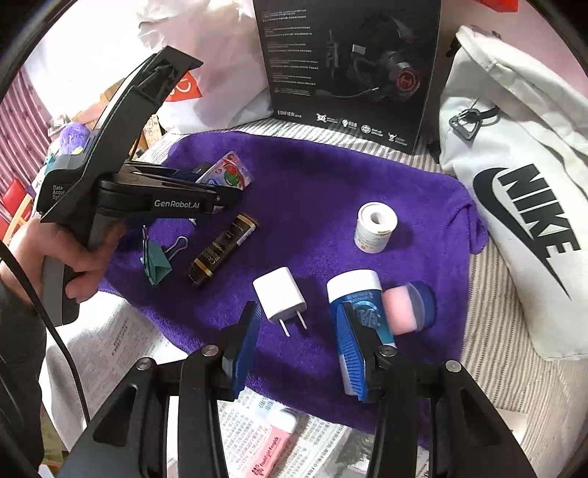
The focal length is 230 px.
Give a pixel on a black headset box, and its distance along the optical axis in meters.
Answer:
(349, 63), 0.180 meters

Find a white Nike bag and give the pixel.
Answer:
(522, 191)

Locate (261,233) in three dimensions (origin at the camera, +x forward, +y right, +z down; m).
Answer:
(0.198, -0.033, -0.014)

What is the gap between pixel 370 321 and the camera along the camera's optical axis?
11.9 centimetres

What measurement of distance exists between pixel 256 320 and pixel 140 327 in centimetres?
14.9

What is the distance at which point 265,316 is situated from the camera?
0.161 metres

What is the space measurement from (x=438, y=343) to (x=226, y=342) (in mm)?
128

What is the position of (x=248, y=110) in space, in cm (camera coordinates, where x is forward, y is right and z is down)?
(28.7, -7.5, -20.9)

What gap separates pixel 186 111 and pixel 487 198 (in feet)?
1.283

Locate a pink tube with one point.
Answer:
(272, 445)

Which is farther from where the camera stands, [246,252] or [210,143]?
[210,143]

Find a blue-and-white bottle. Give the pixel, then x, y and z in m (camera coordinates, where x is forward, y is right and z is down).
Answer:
(358,298), at (0.127, 0.035, 0.028)

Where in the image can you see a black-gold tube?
(222, 250)

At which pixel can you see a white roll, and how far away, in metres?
(375, 228), 0.156 metres

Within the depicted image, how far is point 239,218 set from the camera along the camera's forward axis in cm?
19.6

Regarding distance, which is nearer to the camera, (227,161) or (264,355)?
(264,355)

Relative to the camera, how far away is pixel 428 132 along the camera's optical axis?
0.233 metres

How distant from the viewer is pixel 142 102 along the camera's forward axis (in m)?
0.082

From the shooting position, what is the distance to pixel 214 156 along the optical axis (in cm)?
24.9

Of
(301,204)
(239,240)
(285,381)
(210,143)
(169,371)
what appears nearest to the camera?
(169,371)

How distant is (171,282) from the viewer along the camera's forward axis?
0.594 feet

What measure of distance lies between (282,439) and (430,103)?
1.103 feet

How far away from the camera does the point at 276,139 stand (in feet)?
0.715
